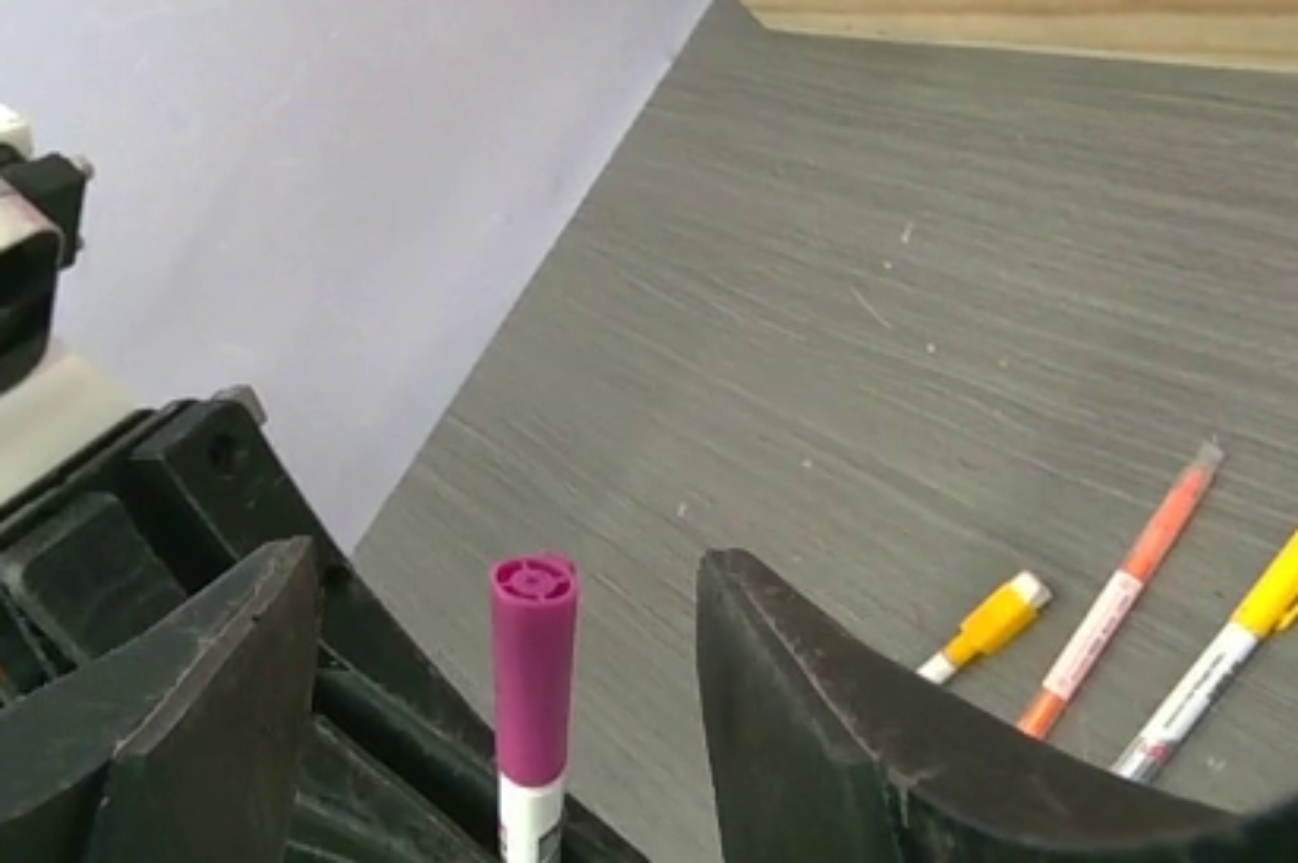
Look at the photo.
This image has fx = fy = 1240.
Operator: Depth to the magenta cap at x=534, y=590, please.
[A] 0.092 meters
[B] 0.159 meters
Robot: B
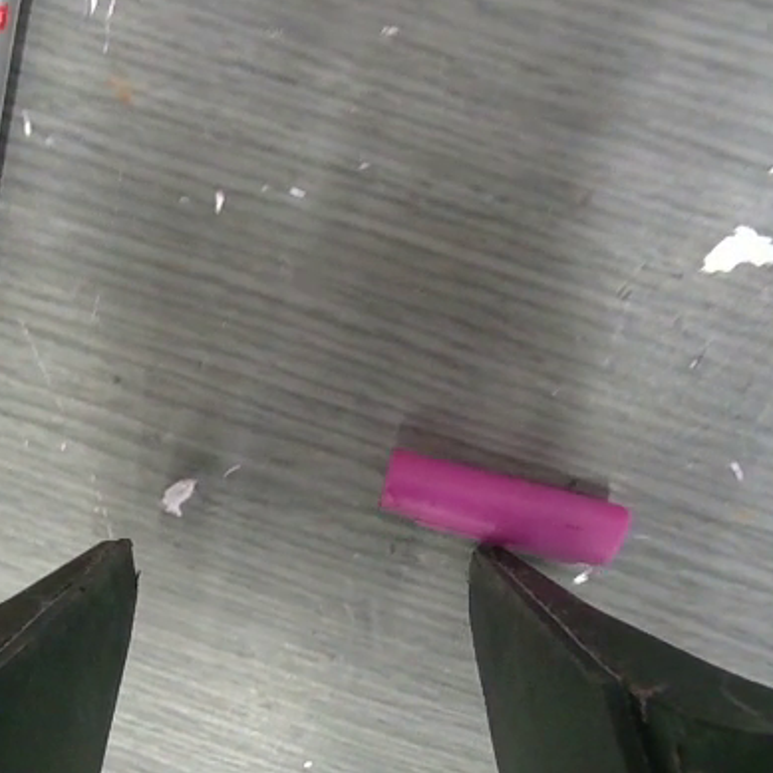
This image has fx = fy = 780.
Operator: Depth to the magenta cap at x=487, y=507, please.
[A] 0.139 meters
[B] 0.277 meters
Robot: A
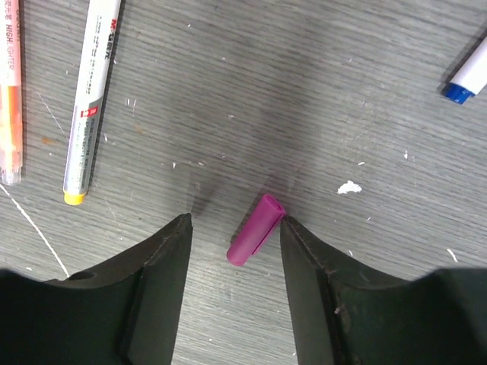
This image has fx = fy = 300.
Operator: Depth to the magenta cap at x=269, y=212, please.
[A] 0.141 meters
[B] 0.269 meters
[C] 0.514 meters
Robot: A
